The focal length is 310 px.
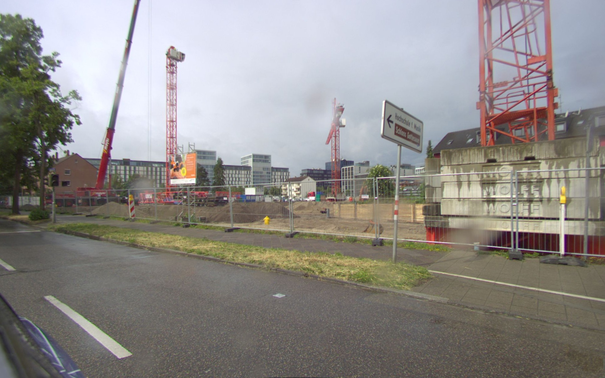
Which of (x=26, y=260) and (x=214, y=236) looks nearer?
(x=26, y=260)

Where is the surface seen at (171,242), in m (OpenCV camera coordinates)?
(-4.35, 1.81, 10.82)

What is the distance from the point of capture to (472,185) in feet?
31.6

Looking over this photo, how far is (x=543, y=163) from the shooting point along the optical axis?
28.0 ft

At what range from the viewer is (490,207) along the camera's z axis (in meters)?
9.28

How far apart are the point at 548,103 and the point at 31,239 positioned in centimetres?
1935

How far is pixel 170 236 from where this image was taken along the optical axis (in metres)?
12.2

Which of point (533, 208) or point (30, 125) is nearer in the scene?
point (533, 208)

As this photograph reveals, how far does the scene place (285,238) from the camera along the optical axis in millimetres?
11316

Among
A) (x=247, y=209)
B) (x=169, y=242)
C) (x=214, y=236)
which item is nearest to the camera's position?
(x=169, y=242)

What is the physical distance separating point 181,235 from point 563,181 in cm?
1246

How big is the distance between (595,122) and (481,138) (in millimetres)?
4184

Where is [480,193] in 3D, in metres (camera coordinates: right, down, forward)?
(5.50, 0.16, 9.47)

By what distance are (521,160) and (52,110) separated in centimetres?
3287

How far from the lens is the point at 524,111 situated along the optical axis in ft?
34.5

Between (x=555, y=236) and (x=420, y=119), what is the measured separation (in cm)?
651

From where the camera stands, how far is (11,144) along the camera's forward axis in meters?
23.7

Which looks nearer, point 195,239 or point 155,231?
point 195,239

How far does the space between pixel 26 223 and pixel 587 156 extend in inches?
1134

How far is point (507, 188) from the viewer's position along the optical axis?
9.06 m

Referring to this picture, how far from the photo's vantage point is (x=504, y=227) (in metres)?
9.14

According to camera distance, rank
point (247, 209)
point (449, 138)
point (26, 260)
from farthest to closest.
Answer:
point (449, 138), point (247, 209), point (26, 260)

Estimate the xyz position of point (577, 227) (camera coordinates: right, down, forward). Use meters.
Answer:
(7.19, 0.99, 8.09)
